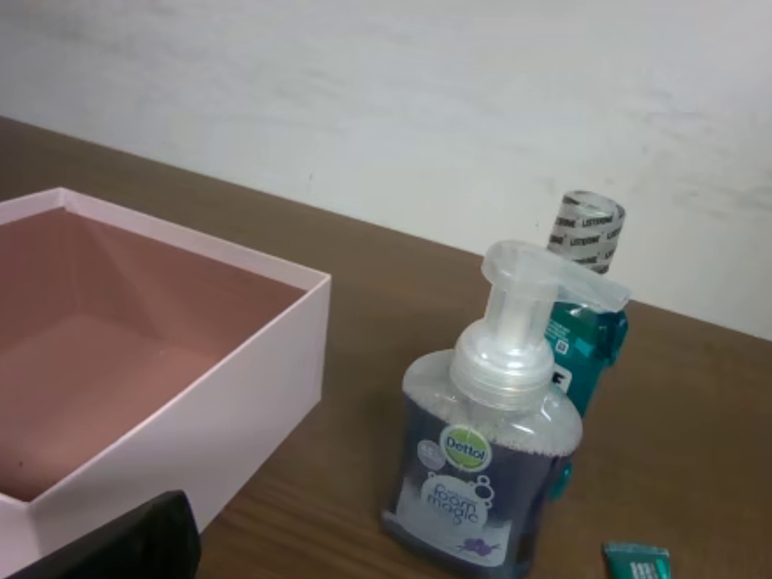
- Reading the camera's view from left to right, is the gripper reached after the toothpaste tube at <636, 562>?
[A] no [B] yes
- [A]
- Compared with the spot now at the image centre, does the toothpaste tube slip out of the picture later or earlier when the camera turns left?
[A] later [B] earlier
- [B]
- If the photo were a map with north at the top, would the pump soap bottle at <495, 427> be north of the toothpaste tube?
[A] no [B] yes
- [B]
